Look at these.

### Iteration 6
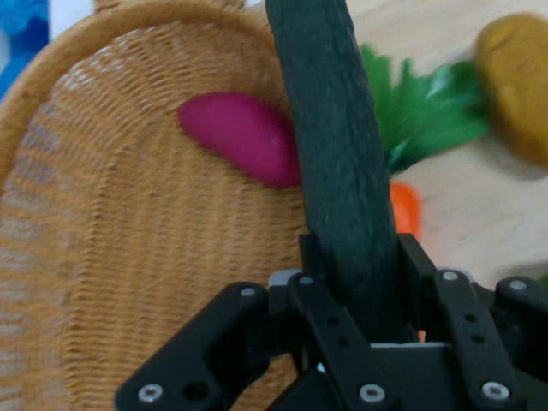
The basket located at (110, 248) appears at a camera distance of 0.38 m.

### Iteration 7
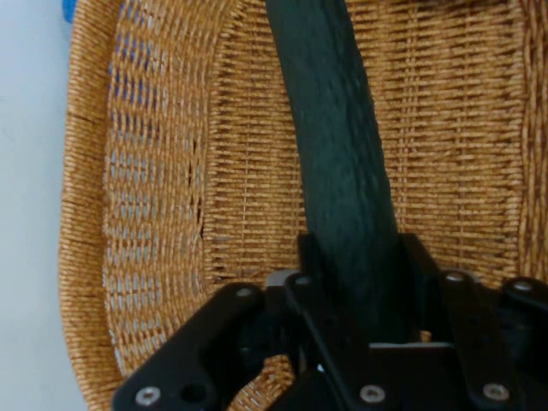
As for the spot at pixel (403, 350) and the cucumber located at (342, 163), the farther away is the cucumber located at (342, 163).
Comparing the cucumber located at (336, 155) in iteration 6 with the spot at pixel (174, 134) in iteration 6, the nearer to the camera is the cucumber located at (336, 155) in iteration 6.
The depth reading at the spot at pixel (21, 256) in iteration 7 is 0.39 m.
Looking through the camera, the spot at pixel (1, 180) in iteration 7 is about 0.40 m away.
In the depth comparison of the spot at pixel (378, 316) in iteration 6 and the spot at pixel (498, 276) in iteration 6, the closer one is the spot at pixel (378, 316) in iteration 6.
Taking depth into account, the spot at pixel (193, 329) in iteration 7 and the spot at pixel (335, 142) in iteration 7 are 0.08 m apart.
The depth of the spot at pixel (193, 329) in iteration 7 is 0.13 m.
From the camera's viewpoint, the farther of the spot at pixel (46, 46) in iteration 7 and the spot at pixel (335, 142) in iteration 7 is the spot at pixel (46, 46) in iteration 7.
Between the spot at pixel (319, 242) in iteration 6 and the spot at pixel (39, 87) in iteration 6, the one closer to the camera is the spot at pixel (319, 242) in iteration 6.
